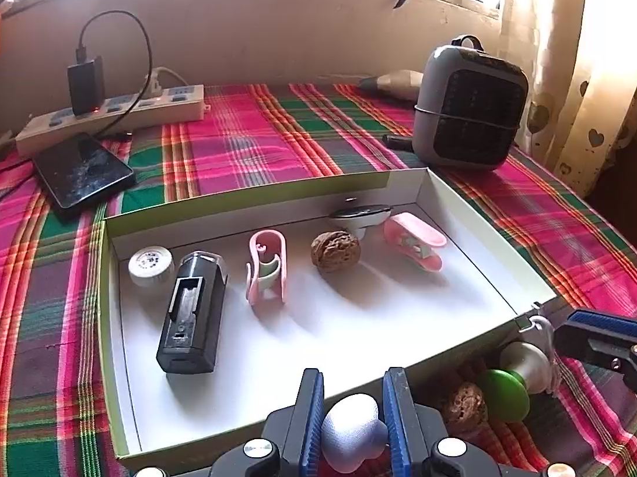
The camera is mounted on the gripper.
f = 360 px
### Left or right: which way does the pink clip travel to reach the white round cap at (x=151, y=265) in this shot? Answer in JSON.
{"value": "left"}

### which way does the green-edged white box at (x=481, y=242) need to move to get to the walnut? left or right? Answer in JSON.
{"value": "left"}

### From the camera's view, to reach the green-and-white spool, which way must the walnut travel horizontally? Answer in JSON.
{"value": "right"}

### Tell me: is the green-and-white spool closer to or farther from the camera than the green-edged white box at (x=481, y=242)? Answer in JSON.
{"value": "closer"}

### Does the phone appear to the left or to the right of the pink clip in the frame? Answer in JSON.
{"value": "left"}

### Compared to the green-edged white box at (x=481, y=242), is the green-and-white spool down or up on screen? Answer in JSON.
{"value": "down"}

### versus the green-and-white spool, is the phone farther or closer in camera depth? Answer in JSON.
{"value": "farther"}

### Image-space vertical direction of the pink clip relative to the green-and-white spool: up or down? Answer in JSON.
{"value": "up"}

